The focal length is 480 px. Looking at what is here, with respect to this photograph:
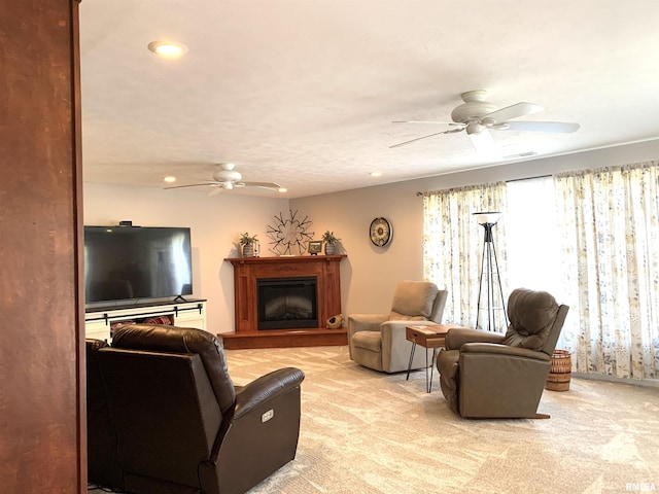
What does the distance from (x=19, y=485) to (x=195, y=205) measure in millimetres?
6084

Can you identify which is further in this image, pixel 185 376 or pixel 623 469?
pixel 623 469

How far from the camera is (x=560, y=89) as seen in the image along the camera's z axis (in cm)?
311

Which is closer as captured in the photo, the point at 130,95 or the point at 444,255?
the point at 130,95

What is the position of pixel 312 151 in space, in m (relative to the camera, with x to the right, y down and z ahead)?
(-0.17, -0.94, 4.69)

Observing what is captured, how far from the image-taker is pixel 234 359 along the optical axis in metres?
6.30

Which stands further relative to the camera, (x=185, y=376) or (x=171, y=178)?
(x=171, y=178)

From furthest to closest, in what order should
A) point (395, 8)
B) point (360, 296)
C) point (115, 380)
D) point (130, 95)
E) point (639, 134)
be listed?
1. point (360, 296)
2. point (639, 134)
3. point (130, 95)
4. point (115, 380)
5. point (395, 8)

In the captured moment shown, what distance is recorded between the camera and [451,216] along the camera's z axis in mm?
6117

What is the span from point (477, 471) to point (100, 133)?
3.69 metres

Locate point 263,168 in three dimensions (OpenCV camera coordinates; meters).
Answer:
(-0.76, -0.91, 5.49)

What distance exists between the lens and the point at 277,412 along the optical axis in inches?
113

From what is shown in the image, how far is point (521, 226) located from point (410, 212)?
5.09ft

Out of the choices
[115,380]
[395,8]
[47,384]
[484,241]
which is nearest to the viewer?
[47,384]

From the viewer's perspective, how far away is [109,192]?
6.27 meters

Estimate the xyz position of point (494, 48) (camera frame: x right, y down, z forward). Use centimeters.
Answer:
(85, -102, 245)

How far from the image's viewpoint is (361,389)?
470 cm

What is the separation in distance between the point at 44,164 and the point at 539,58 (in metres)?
2.44

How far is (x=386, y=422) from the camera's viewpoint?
378cm

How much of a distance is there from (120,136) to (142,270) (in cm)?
271

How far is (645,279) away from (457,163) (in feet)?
7.31

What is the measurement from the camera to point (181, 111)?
3.36 meters

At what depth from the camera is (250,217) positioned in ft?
25.6
